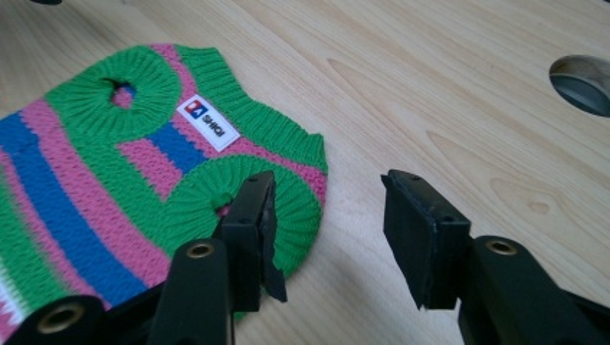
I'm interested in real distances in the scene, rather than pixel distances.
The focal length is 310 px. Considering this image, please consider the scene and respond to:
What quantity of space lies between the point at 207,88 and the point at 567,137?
0.650 feet

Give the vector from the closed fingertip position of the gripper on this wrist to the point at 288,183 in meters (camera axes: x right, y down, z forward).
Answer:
(-0.016, -0.001, 0.032)

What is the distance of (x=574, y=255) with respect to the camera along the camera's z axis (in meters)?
0.14

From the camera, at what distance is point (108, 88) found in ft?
0.57

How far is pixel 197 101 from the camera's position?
169mm

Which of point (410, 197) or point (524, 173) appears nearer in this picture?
point (410, 197)

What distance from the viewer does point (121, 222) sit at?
138 millimetres

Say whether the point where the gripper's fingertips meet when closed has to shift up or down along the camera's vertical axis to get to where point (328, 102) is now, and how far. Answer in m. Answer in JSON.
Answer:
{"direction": "up", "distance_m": 0.047}

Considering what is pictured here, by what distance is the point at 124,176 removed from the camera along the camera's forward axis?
14.9 cm

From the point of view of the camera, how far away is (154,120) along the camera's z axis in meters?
0.16

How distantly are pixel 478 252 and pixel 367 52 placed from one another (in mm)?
165

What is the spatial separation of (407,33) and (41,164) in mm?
224

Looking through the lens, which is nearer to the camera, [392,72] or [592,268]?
[592,268]

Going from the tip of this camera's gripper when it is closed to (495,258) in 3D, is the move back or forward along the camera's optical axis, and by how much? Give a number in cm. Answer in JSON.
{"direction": "back", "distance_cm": 5.0}

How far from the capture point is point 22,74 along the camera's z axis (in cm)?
19.1

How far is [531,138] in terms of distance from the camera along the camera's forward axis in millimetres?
167

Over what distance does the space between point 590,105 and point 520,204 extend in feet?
0.33

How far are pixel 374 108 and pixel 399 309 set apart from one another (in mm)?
106

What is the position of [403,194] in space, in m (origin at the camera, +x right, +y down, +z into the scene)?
(0.026, 0.006, 0.082)

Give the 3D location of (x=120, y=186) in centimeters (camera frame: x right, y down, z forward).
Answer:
(-8.7, 0.7, 14.7)

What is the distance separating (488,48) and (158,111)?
20.6 centimetres

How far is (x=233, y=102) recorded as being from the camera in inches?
6.67

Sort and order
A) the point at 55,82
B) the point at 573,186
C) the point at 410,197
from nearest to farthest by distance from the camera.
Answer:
the point at 410,197 < the point at 573,186 < the point at 55,82

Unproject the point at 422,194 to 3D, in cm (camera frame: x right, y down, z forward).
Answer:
(3.0, 0.6, 7.9)

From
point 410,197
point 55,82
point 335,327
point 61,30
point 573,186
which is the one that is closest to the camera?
point 410,197

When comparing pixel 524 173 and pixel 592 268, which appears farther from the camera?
pixel 524 173

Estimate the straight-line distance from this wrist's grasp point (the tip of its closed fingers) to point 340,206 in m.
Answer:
0.04
